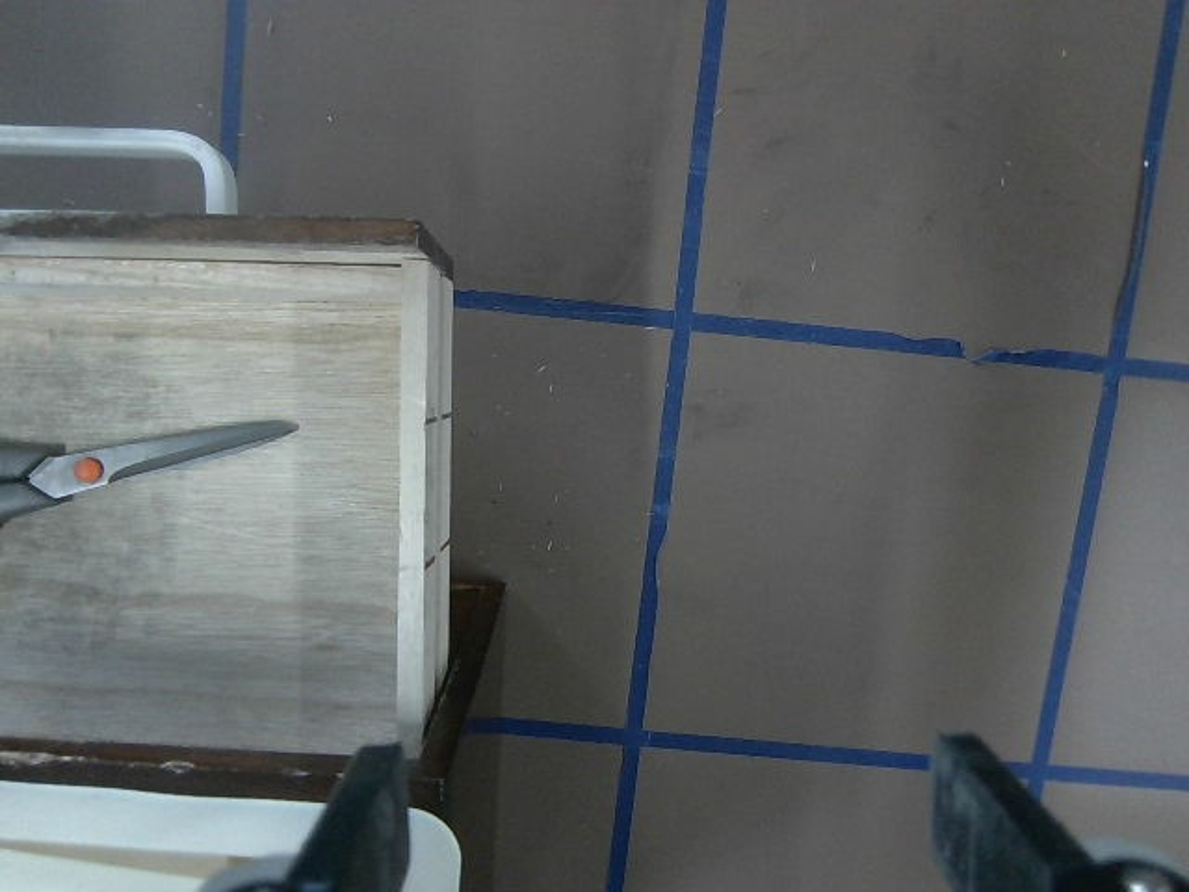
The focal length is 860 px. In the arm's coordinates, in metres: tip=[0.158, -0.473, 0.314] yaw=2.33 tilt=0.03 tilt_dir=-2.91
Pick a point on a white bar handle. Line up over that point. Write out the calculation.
White bar handle: pixel (19, 140)
Going straight down, the gripper lands at: (617, 507)
Gap right in the image: about -0.211 m
Gap up in the image: about 0.160 m
Image right, in the arm's axes = (cos(yaw), sin(yaw)) = (cos(2.33), sin(2.33)) = (-0.688, 0.725)
Image up, in the arm's axes = (-sin(yaw), cos(yaw)) = (-0.725, -0.688)
Move = gap right * image right + gap up * image up = -0.211 * (-0.688, 0.725) + 0.160 * (-0.725, -0.688) = (0.029, -0.263) m
Target = tip + move = (0.158, -0.473) + (0.029, -0.263) = (0.187, -0.736) m
Length of the move = sqrt(0.029^2 + (-0.263)^2) = 0.265 m
Lined up before moving (within 0.02 m)? 0.265 >= 0.02, so no
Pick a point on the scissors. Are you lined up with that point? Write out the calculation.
Scissors: pixel (43, 474)
Going straight down, the gripper lands at: (617, 507)
Gap right in the image: about -0.231 m
Gap up in the image: about 0.039 m
Image right, in the arm's axes = (cos(yaw), sin(yaw)) = (cos(2.33), sin(2.33)) = (-0.688, 0.725)
Image up, in the arm's axes = (-sin(yaw), cos(yaw)) = (-0.725, -0.688)
Move = gap right * image right + gap up * image up = -0.231 * (-0.688, 0.725) + 0.039 * (-0.725, -0.688) = (0.131, -0.194) m
Target = tip + move = (0.158, -0.473) + (0.131, -0.194) = (0.289, -0.667) m
Length of the move = sqrt(0.131^2 + (-0.194)^2) = 0.234 m
Lined up (within 0.02 m)? 0.234 >= 0.02, so no
